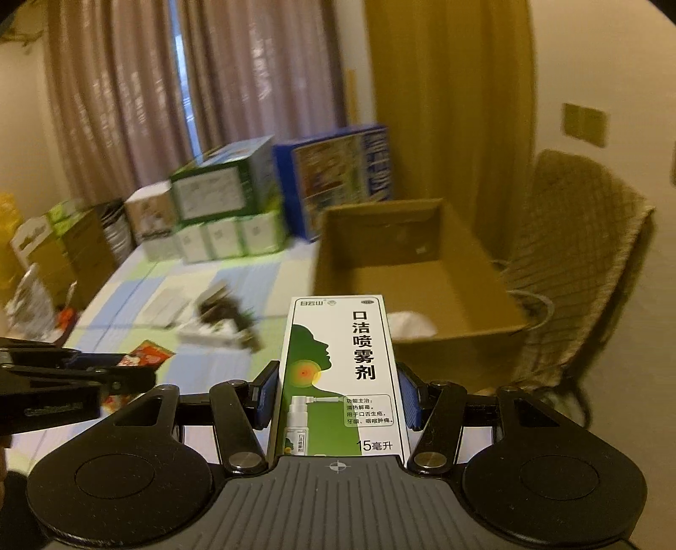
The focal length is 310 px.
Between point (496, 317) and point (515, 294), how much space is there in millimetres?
658

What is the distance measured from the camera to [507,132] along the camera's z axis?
29.81 inches

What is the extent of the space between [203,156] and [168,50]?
1129mm

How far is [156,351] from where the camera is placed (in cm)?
20.1

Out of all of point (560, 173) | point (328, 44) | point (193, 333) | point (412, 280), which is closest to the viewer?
point (193, 333)

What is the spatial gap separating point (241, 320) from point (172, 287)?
278 mm

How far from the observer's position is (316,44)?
119.6 centimetres

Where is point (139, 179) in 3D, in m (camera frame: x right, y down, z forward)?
(-1.145, -0.656, 1.485)

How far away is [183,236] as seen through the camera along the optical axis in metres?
0.666

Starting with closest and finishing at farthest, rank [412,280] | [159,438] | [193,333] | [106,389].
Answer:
1. [159,438]
2. [106,389]
3. [193,333]
4. [412,280]

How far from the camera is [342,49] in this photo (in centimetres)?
119.6

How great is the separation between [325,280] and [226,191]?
1.099 ft

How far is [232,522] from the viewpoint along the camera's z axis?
0.130 feet

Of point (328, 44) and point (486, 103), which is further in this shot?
point (328, 44)

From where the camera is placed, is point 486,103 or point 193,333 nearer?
point 193,333

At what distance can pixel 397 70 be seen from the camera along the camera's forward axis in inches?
25.93

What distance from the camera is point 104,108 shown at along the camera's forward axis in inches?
47.26

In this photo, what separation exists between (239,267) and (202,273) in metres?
0.091

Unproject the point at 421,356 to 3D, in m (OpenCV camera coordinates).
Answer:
(0.076, 0.058, 0.278)

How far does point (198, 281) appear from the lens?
643 millimetres

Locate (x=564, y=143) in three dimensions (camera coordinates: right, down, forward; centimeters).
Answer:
(61.7, -40.6, 62.5)

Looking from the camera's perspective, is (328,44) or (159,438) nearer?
(159,438)

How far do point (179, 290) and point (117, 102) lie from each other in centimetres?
149.5
